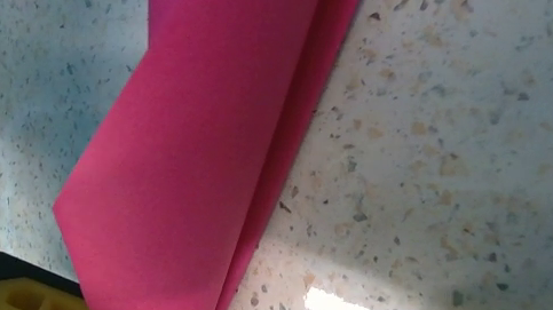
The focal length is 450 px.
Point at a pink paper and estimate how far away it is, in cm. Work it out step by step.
Pixel: (165, 203)
Edges: (112, 108), (285, 178)
Size in the image = √((285 - 112)² + (178 - 108)²) = 187 px
Real size ≈ 4.4 cm
Distance from the camera = focal length · real size / size in the image = 450 · 4.4 / 187 = 10.6 cm
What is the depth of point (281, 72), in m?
0.092
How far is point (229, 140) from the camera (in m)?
0.096
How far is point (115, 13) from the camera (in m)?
0.147
